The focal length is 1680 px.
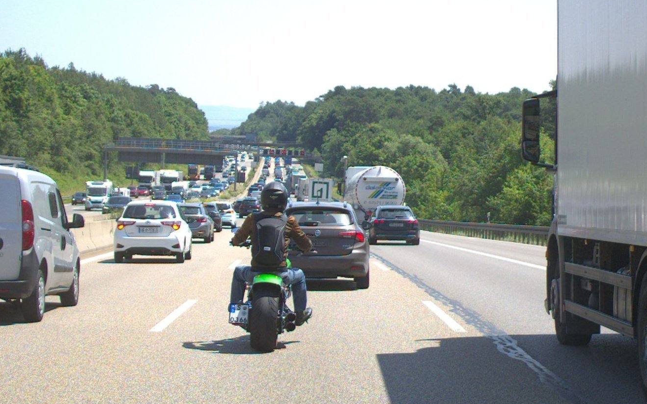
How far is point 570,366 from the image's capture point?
15.2 m

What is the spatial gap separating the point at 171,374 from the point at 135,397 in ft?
5.06

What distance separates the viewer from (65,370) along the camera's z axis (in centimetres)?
1463

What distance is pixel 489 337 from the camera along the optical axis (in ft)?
59.5

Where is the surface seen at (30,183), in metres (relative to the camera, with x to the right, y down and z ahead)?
(-3.35, -0.21, 19.38)

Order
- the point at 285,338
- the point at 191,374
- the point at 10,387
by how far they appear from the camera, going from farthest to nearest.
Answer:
1. the point at 285,338
2. the point at 191,374
3. the point at 10,387

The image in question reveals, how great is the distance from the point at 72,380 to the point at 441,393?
3084 millimetres

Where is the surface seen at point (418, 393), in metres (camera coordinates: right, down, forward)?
(0.73, 1.48, 13.03)

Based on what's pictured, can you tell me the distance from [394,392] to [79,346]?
4.96 m

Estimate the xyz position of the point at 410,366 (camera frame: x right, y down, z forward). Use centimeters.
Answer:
(78, 147, 1512)

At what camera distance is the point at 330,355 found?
16.1m

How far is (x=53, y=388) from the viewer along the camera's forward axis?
13276mm

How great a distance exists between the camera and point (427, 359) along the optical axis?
51.9 feet

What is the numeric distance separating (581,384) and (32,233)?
7.93 meters

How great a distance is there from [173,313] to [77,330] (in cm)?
288

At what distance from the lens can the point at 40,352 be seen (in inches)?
645

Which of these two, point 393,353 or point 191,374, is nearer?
point 191,374

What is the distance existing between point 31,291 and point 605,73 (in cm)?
779

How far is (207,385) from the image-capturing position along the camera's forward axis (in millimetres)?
13499

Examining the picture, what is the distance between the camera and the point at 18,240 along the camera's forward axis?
757 inches

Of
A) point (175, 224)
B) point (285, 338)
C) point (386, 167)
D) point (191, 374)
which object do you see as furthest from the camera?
point (386, 167)

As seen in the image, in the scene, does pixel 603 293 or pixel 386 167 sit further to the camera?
pixel 386 167

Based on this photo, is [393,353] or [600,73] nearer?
[600,73]
